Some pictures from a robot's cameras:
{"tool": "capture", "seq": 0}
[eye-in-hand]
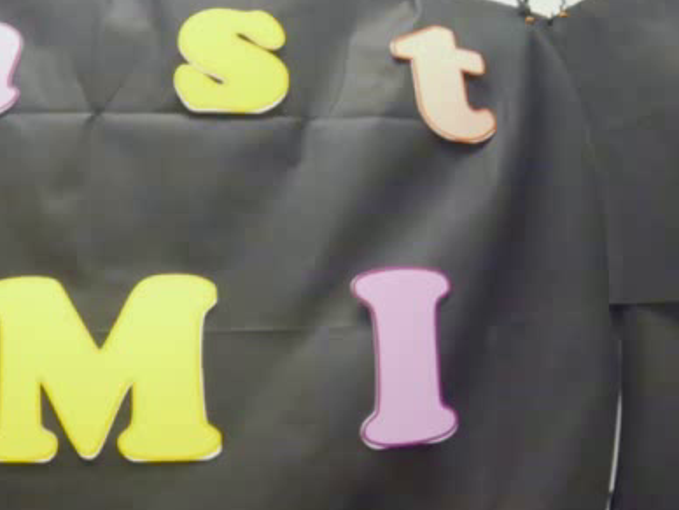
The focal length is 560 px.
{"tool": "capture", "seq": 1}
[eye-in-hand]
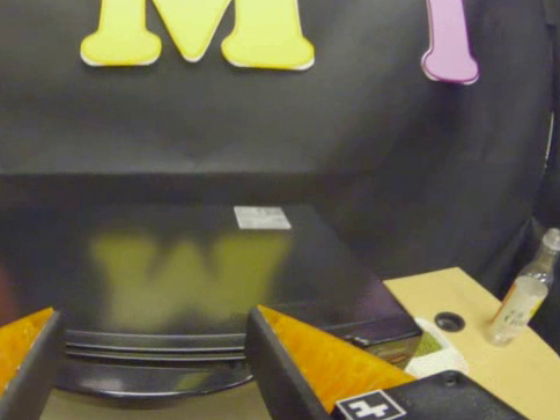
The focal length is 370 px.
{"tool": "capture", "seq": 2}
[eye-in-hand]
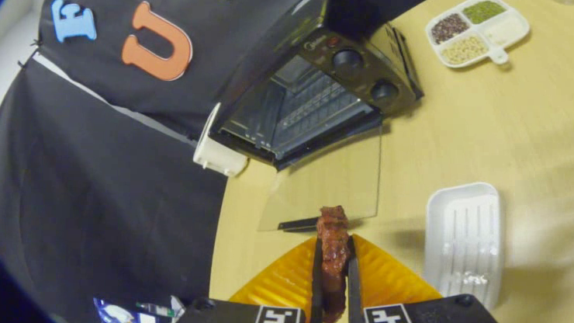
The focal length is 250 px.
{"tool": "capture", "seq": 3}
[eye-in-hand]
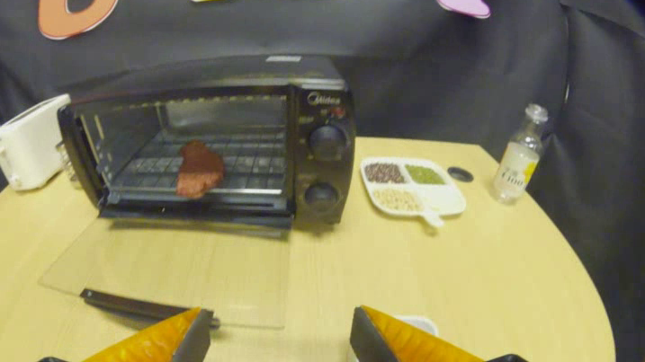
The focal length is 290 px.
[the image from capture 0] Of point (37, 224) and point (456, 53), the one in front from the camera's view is point (37, 224).
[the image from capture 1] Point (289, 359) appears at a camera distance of 5 inches.
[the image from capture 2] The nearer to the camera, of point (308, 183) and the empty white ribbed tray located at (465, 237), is the empty white ribbed tray located at (465, 237).
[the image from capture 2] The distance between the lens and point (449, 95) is 11 inches.
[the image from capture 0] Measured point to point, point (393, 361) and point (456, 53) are 28 inches apart.
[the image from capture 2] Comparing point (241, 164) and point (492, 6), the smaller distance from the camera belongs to point (492, 6).
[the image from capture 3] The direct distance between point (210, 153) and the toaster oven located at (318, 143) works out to 7 inches.
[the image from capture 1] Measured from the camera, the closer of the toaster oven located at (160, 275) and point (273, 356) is point (273, 356).
